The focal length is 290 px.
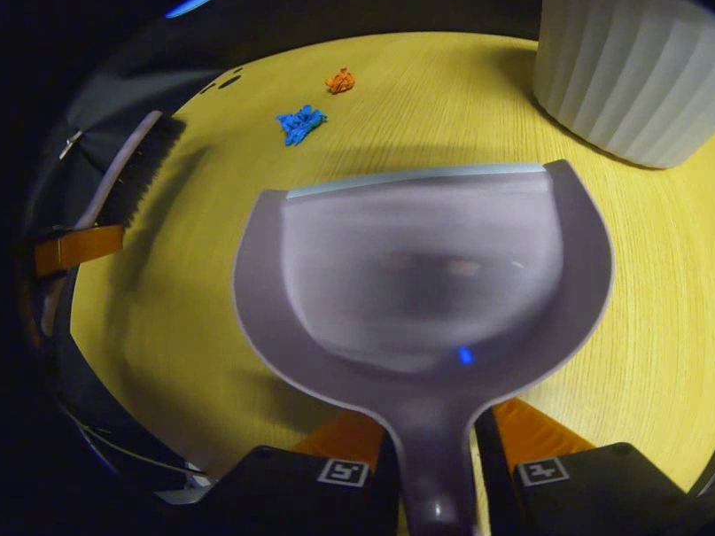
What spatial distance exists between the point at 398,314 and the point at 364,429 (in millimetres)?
71

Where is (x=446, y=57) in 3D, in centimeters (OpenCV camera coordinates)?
(9.0, -32.1, 26.5)

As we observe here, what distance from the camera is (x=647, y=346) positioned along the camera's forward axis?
94 millimetres

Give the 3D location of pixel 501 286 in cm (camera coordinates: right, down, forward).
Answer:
(7.6, 1.1, 13.6)

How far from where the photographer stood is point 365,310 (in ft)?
0.51

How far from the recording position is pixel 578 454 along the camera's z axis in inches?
1.87

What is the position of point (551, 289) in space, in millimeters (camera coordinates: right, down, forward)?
(102, 13, 124)

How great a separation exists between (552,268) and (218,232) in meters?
0.25

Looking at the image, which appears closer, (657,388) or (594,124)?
(657,388)

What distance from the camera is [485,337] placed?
0.13 metres

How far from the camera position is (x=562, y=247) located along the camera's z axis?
128 millimetres

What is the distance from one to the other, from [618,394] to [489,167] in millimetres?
179

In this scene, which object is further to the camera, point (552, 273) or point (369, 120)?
point (369, 120)

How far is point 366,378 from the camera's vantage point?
0.13 meters

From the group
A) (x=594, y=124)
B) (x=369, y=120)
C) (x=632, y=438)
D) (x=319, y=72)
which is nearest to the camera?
(x=632, y=438)

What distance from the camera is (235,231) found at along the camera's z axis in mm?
219

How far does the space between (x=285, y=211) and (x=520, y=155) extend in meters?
0.18

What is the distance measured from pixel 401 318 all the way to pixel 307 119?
221mm

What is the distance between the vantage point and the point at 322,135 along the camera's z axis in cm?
23.8

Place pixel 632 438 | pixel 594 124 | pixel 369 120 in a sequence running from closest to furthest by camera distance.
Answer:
pixel 632 438
pixel 594 124
pixel 369 120

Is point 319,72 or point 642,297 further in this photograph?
point 319,72

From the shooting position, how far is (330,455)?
0.08m

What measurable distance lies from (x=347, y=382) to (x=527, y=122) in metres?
0.26
